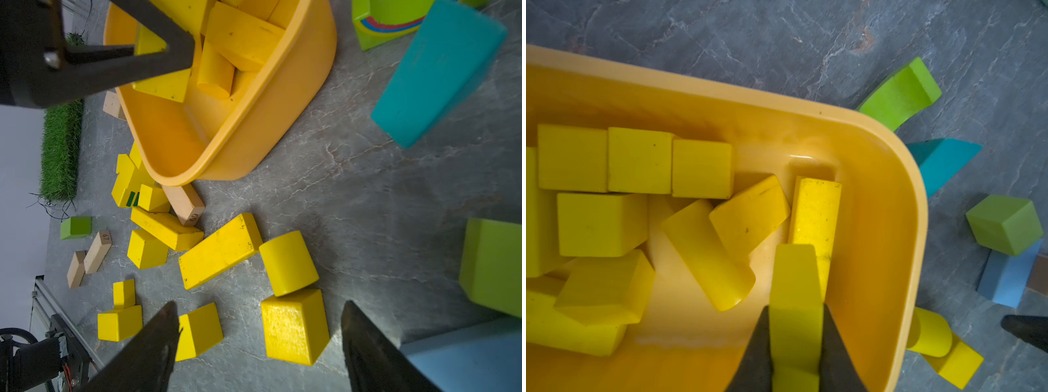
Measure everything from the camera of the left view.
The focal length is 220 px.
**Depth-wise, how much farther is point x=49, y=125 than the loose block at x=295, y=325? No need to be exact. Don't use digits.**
thirty-eight centimetres

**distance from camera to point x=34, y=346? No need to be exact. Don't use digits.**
thirty-seven centimetres

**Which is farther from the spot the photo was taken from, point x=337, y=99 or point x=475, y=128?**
point x=337, y=99

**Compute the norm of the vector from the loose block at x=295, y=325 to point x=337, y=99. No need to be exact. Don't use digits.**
thirteen centimetres

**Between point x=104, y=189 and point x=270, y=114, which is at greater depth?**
point x=104, y=189

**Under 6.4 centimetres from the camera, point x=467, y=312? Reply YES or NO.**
NO

